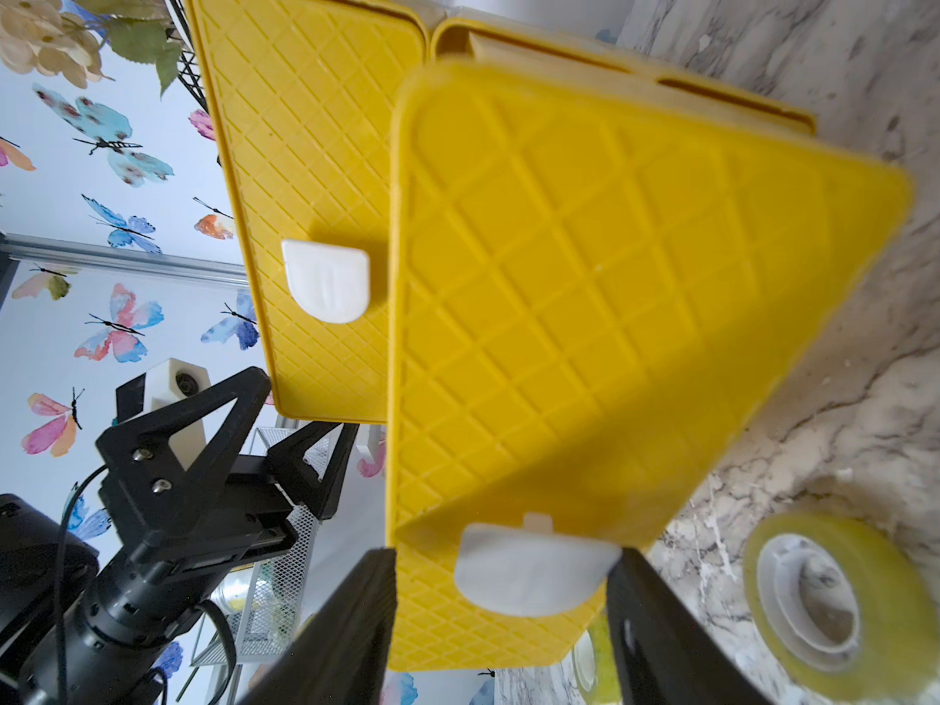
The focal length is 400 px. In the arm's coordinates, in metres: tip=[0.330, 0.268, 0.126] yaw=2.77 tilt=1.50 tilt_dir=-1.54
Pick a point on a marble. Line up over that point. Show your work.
Marble: at (900, 434)
Spot straight below the gripper: (867, 596)
Gap right in the picture ≈ 0.021 m
Gap up in the picture ≈ 0.037 m
Picture right, in the arm's axes = (cos(yaw), sin(yaw)) = (cos(2.77), sin(2.77)) = (-0.932, 0.363)
Picture up, in the arm's axes = (-sin(yaw), cos(yaw)) = (-0.363, -0.932)
Move = gap right × picture right + gap up × picture up = 0.021 × (-0.932, 0.363) + 0.037 × (-0.363, -0.932) = (-0.033, -0.027) m
New position = tip + move = (0.330, 0.268) + (-0.033, -0.027) = (0.297, 0.241) m
Length of the move = √((-0.033)² + (-0.027)²) = 0.043 m
Lined up before moving (within 0.02 m)? 0.043 ≥ 0.02, so no
